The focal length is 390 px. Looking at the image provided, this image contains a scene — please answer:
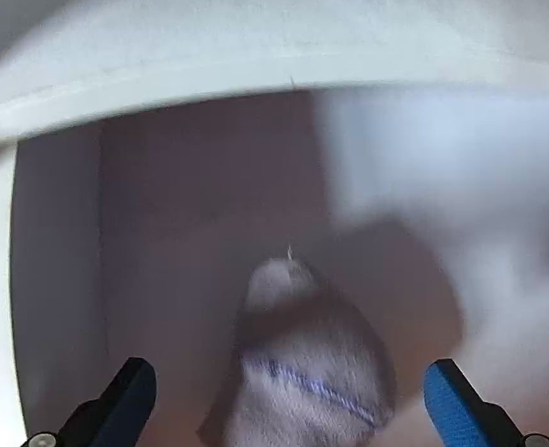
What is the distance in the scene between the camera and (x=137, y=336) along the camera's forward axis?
0.516ft

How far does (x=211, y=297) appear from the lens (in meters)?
0.16

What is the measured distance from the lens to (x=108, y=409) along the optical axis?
0.259 feet

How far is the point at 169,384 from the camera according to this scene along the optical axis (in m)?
0.15

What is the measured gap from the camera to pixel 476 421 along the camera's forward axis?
72mm

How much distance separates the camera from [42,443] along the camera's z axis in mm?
62

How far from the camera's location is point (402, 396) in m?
0.16

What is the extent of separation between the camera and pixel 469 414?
0.247 ft

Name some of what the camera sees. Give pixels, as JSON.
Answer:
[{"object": "grey sock", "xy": [304, 382]}]
